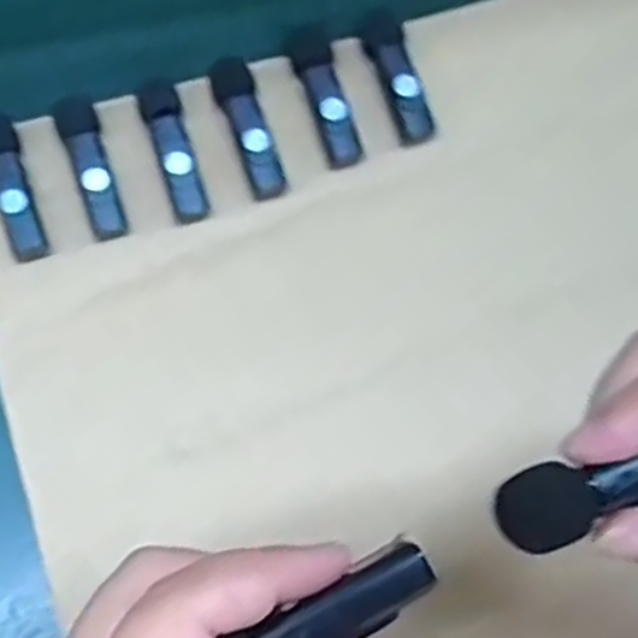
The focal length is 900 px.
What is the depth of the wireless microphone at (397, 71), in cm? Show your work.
Edge pixels: (374, 14), (420, 143)
Physical span parallel to the image plane ≈ 6.1 cm
Apparent span = √((420 − 374)² + (143 − 14)²) = 137 px
Depth = focal length × physical span / apparent span = 900 × 6.1 / 137 = 40.1 cm
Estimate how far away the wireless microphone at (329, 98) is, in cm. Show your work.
Edge pixels: (302, 30), (348, 167)
Physical span parallel to the image plane ≈ 6.3 cm
Apparent span = √((348 − 302)² + (167 − 30)²) = 145 px
Depth = focal length × physical span / apparent span = 900 × 6.3 / 145 = 39.1 cm
